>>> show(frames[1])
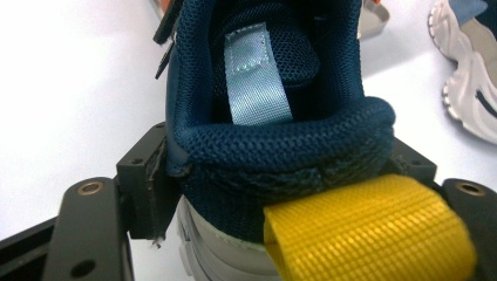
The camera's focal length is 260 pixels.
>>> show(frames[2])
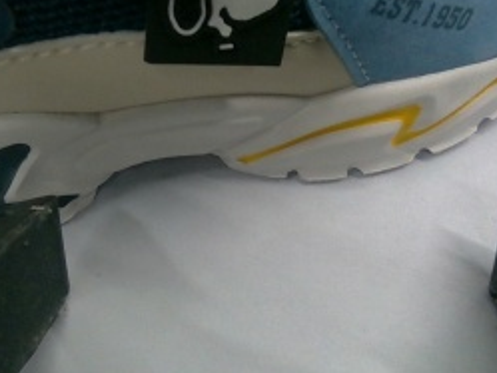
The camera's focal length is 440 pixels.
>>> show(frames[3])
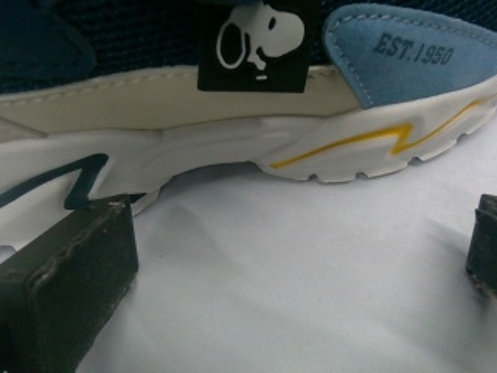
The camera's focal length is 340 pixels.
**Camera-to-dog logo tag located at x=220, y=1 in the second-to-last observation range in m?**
0.059 metres.

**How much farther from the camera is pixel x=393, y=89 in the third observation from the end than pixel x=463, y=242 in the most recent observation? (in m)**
0.160 metres.

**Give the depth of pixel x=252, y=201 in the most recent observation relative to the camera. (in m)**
0.104 metres.

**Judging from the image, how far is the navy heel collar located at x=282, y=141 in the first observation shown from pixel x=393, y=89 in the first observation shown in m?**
0.241 metres.

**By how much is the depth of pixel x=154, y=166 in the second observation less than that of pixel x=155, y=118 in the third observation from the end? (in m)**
0.106 metres.

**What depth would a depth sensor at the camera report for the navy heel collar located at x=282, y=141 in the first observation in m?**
0.062 metres.

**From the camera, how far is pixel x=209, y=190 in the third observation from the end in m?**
0.070 metres.

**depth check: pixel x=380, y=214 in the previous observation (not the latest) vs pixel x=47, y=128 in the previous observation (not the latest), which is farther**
Pixel x=380, y=214 in the previous observation (not the latest).

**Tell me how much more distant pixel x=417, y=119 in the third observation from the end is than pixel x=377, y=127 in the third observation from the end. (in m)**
0.173 metres.

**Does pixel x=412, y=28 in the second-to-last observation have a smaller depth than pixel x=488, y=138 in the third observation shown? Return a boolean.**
True

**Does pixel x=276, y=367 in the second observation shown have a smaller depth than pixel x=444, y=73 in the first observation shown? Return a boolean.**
True

